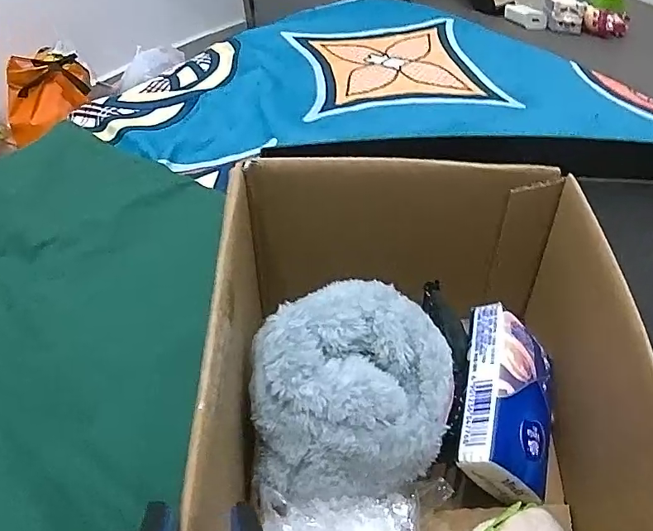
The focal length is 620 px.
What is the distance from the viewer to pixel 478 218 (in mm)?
279

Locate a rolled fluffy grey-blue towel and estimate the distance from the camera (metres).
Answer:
(348,380), 0.211 metres

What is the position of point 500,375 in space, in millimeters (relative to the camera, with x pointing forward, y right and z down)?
(230, 68, 40)

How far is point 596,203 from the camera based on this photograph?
39.5cm

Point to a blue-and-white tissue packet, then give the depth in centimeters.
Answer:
(501, 397), 22.4 centimeters

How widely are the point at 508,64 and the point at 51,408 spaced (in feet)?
1.605

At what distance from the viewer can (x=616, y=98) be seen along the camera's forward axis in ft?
1.644

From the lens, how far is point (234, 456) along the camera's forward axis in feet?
0.643

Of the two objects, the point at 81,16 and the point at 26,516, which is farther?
the point at 81,16

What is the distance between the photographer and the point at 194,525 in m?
0.141

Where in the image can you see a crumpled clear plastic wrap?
[344, 521]

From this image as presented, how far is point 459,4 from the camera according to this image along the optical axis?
0.773 meters

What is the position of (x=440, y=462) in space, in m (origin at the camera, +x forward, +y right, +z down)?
(0.231, 0.047, 0.075)

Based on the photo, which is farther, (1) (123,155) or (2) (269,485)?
(1) (123,155)

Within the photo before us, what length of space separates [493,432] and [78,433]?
0.206 m

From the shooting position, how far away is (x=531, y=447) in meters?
0.226

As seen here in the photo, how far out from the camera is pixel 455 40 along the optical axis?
586mm

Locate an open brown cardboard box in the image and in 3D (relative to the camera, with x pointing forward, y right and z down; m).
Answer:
(617, 347), at (0.210, 0.109, 0.026)

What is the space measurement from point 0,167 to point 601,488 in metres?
0.512

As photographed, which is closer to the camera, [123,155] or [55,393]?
[55,393]

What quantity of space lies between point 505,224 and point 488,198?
1.6cm
